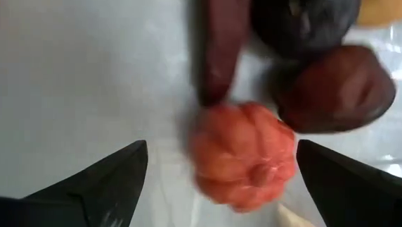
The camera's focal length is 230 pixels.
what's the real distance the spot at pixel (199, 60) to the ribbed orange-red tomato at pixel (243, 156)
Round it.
8 cm.
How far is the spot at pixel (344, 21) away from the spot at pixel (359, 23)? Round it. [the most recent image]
4 cm.
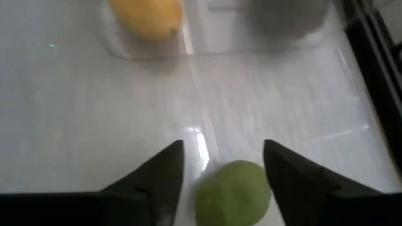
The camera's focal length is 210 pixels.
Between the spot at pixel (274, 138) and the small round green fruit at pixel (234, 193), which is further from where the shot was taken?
The spot at pixel (274, 138).
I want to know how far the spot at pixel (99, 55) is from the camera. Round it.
18 cm.
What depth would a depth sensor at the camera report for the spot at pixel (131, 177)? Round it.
7 cm.
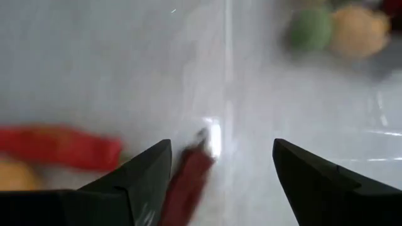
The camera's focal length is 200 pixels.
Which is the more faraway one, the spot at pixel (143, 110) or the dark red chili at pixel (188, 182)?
The spot at pixel (143, 110).
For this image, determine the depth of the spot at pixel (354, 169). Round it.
26 cm.
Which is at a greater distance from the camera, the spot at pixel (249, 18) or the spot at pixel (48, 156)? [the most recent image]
The spot at pixel (249, 18).
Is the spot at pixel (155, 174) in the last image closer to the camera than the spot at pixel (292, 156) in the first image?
Yep.
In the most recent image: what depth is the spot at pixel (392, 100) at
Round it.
28 cm.
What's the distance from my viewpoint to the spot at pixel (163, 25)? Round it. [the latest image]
24 cm.
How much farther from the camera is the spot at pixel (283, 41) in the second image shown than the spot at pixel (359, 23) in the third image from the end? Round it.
5 cm.
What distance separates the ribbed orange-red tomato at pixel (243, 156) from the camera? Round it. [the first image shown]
14 cm.
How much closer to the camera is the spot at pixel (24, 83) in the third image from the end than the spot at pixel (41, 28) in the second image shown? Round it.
3 cm.
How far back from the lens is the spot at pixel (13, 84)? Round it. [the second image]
17 cm.
